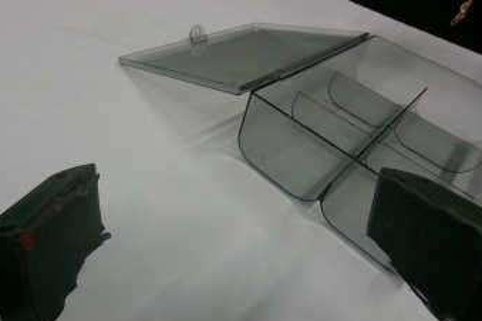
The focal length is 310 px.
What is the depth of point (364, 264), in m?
0.156
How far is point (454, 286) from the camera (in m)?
0.066
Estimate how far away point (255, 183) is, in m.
0.182
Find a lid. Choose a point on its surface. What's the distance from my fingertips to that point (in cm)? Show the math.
Where the fingertips would meet: at (232, 191), depth ≈ 11.4 cm
Lid: at (232, 60), depth ≈ 28.2 cm
Ahead = object depth − fingertip depth = 28.2 − 11.4 = 16.8 cm
Right of the fingertips ≈ 1.4 cm
Down from the fingertips ≈ -10.9 cm
Total distance = √(ahead² + right² + down²) = √(16.8² + 1.4² + (-10.9)²) = 20.1 cm
